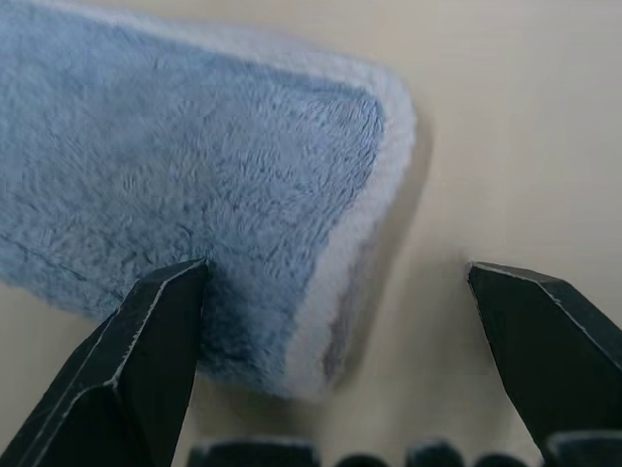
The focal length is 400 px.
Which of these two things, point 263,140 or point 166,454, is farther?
point 263,140

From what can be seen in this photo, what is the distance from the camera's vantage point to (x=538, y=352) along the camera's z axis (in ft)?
0.244

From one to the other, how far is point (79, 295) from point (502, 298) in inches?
3.82

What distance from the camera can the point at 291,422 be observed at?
0.088 metres

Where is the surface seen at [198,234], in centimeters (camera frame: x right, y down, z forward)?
(-2.8, 0.0, 9.9)

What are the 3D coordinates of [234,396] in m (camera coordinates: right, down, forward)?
(-0.017, 0.036, 0.088)

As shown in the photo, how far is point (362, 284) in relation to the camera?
0.317 ft

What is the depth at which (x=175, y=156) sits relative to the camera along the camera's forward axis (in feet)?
0.353

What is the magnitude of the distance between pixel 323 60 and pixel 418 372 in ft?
0.292

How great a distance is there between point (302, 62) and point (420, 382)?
92mm

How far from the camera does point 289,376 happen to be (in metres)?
0.089

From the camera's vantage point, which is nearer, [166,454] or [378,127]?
[166,454]

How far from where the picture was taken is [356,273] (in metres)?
0.095

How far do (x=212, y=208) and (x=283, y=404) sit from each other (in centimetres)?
5.0

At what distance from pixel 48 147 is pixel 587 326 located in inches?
5.33

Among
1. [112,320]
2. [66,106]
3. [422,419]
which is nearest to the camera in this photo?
[112,320]

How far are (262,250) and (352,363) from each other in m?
0.034

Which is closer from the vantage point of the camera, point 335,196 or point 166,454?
point 166,454

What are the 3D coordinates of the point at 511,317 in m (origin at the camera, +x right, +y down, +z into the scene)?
(0.041, 0.017, 0.082)

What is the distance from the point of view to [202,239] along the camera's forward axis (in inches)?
3.85

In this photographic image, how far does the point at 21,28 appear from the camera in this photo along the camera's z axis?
5.38 inches

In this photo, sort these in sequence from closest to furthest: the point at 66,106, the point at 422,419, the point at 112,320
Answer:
the point at 112,320, the point at 422,419, the point at 66,106

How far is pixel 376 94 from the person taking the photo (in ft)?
0.359
